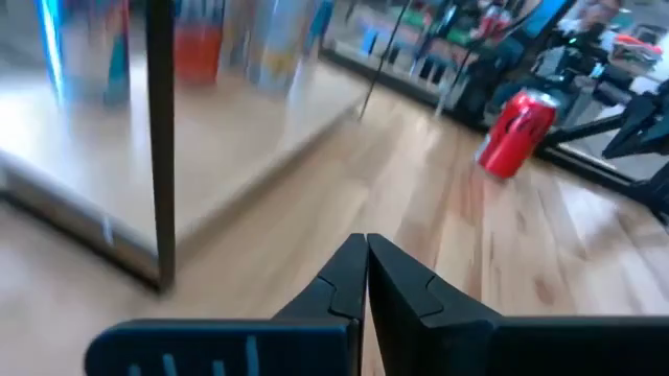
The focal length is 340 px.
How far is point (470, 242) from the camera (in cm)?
35.3
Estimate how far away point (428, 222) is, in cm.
35.9
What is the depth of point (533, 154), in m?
0.652
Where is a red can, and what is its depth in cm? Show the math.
Pixel: (518, 131)
Opposite edges: (493, 173), (542, 93)
Span in the image = sqrt((542 - 493)^2 + (173 - 93)^2) = 94 px
Physical span ≈ 12.8 cm
Distance = focal length * physical span / span in the image = 340 * 12.8 / 94 = 46.3 cm
